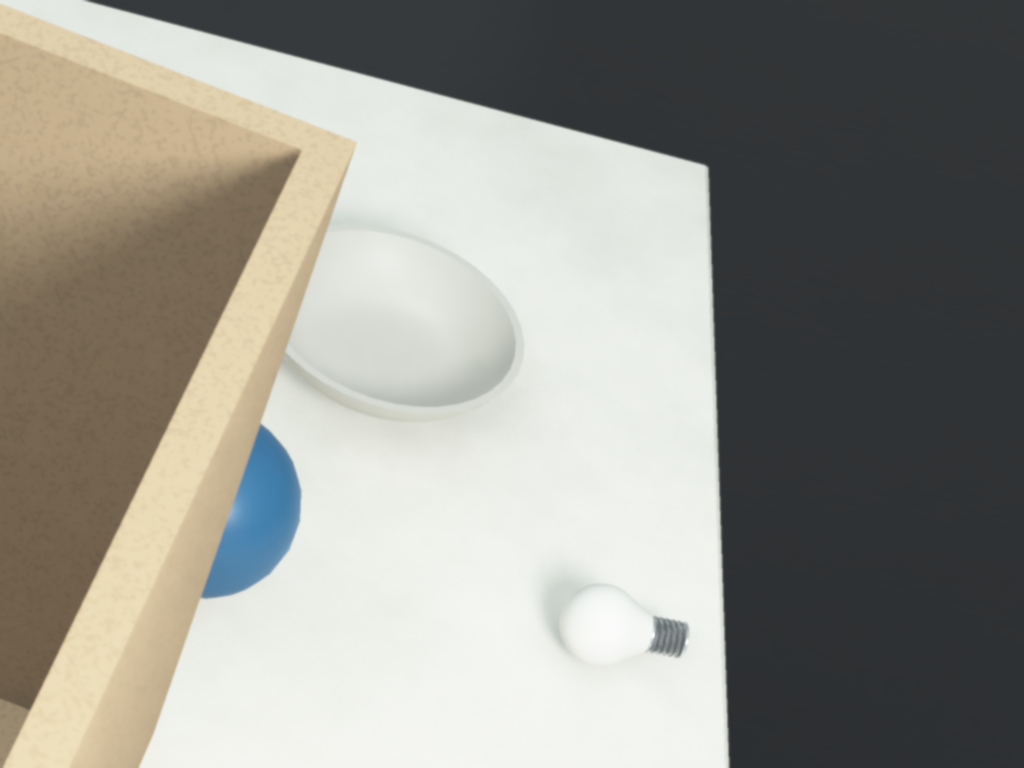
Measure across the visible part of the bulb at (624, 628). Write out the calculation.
Physical size: about 2.1 cm
Edges: (606, 664), (637, 603)
Size in the image = sqrt((637 - 606)^2 + (664 - 603)^2) = 68 px
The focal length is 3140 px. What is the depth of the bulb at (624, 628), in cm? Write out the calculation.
Depth = focal length * physical size / size in the image = 3140 * 2.1 / 68 = 97.0 cm
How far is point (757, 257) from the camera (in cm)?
238.4
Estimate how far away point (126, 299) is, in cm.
78.4
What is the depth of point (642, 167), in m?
1.17
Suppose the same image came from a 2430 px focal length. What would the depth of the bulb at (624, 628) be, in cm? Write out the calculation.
Depth = focal length * physical size / size in the image = 2430 * 2.1 / 68 = 75.0 cm
